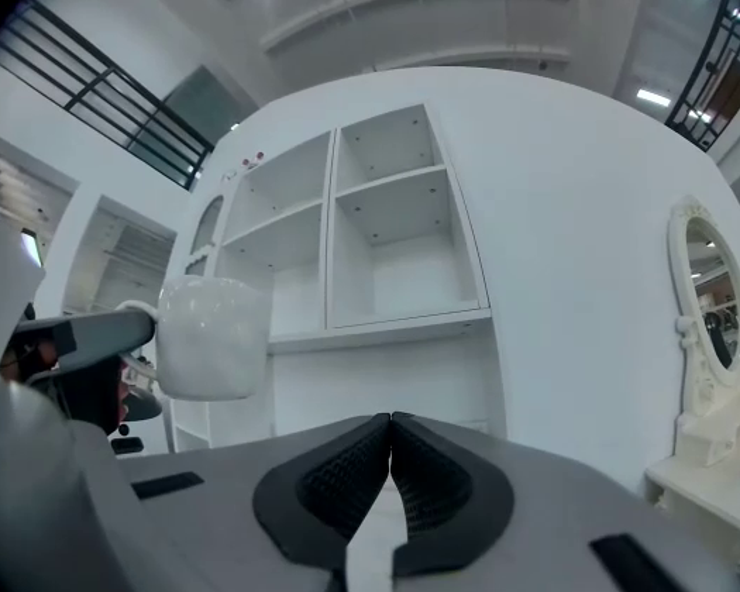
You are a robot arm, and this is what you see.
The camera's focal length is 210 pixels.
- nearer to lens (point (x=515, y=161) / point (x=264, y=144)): point (x=515, y=161)
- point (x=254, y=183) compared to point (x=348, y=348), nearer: point (x=348, y=348)
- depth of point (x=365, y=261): 61.3 centimetres
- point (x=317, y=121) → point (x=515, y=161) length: 116.6 centimetres
